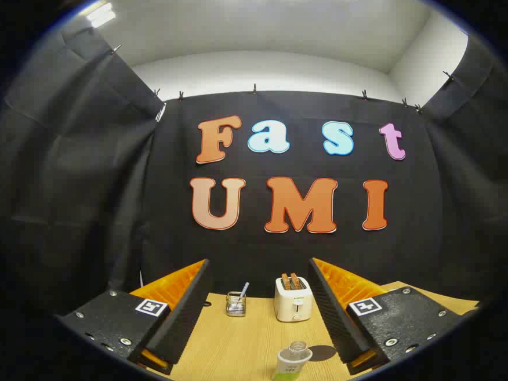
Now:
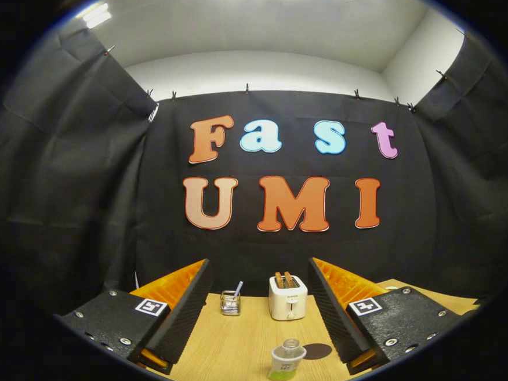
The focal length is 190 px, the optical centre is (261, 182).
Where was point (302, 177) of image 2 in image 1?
[310, 178]
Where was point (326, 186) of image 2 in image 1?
[334, 187]
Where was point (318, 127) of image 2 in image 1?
[326, 128]
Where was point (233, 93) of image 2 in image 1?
[241, 93]
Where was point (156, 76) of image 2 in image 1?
[162, 76]
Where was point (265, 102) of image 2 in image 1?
[272, 102]
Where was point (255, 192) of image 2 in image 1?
[263, 193]
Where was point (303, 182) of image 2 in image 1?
[310, 183]
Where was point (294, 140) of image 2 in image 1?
[302, 141]
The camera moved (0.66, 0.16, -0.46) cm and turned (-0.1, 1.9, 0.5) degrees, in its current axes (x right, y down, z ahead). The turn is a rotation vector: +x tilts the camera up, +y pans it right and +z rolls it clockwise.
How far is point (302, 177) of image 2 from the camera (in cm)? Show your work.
Match in image 1: (310, 178)
Lens distortion: small
Corrected for the turn = (310, 178) rotated by (0.1, -1.9, -0.5) degrees = (303, 177)
Disparity in x = 303 - 302 = 1 px, too small to triangulate
Estimated depth: about 89.1 cm
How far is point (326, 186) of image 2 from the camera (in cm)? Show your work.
Match in image 1: (334, 187)
Lens distortion: small
Corrected for the turn = (334, 187) rotated by (0.1, -1.9, -0.5) degrees = (327, 186)
Disparity in x = 327 - 326 = 1 px, too small to triangulate
Estimated depth: about 87.2 cm
